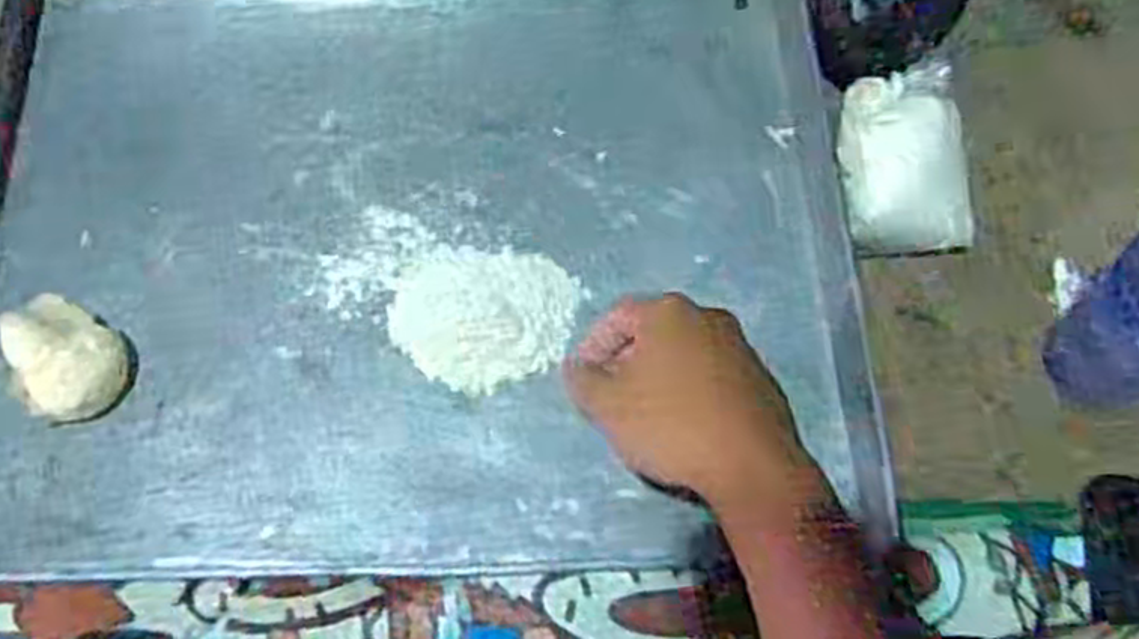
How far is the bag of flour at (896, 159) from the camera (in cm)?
69.5
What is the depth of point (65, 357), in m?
0.62
